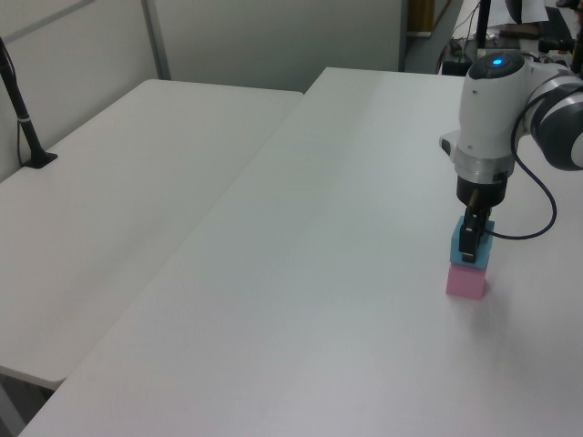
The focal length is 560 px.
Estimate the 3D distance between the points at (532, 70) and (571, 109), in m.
0.081
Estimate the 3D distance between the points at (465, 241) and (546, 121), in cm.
23.8
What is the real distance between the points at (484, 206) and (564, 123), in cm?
20.1
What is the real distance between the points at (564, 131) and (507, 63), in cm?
11.8
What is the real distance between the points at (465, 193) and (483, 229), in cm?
7.9
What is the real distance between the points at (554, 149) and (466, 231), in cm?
20.1
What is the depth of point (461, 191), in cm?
87.9
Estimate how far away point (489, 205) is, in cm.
86.7
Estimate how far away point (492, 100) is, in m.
0.743
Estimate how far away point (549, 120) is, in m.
0.723
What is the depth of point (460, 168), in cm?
84.6
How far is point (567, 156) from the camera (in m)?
0.711
